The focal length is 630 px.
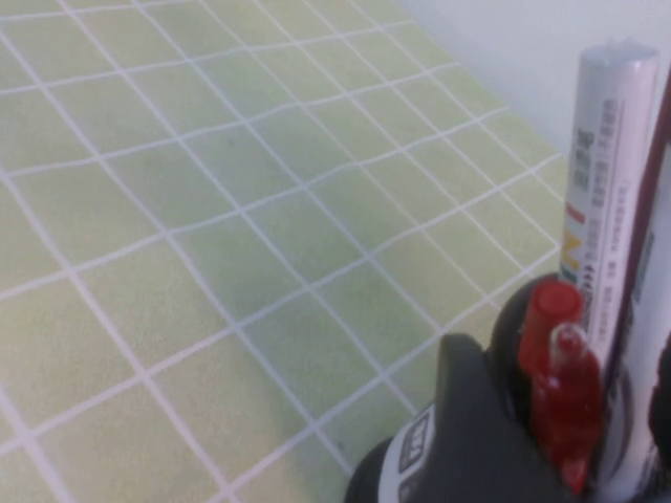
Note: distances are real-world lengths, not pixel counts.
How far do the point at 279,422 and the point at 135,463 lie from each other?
0.05 m

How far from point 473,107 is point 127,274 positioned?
0.863 ft

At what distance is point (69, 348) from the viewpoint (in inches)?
8.26

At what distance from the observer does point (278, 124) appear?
323 millimetres

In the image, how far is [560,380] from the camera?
111mm

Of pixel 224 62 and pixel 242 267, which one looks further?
pixel 224 62

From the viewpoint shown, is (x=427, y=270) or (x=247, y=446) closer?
(x=247, y=446)

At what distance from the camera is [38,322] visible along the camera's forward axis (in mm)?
211

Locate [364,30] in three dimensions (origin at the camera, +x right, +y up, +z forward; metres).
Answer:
(0.024, 0.149, 0.416)

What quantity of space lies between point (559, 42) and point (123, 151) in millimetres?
290

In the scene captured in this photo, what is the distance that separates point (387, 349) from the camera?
25.8cm

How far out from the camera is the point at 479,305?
0.29 metres

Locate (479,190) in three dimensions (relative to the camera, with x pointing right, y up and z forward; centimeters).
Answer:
(8.5, 3.8, 35.3)

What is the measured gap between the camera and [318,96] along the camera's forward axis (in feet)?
1.15

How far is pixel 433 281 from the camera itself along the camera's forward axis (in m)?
0.29

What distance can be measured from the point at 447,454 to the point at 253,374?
0.16 metres

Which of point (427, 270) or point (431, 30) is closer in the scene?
point (427, 270)
